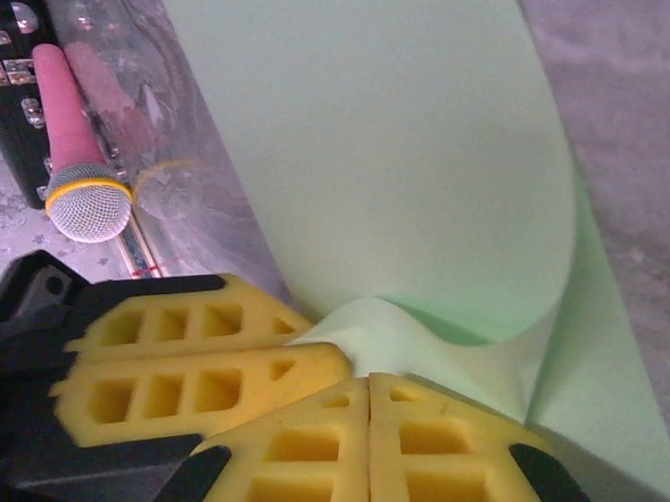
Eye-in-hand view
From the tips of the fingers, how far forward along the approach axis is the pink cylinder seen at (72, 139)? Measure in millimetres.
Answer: Approximately 245 millimetres.
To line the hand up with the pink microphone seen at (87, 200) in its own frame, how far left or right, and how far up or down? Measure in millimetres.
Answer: 184 millimetres to the left, 34 millimetres down.
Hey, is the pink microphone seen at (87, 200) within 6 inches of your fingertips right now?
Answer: No.
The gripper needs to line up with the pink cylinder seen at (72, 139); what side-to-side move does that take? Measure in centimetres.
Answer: 21.1 centimetres to the left.
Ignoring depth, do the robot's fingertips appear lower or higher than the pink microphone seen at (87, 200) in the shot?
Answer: Lower.
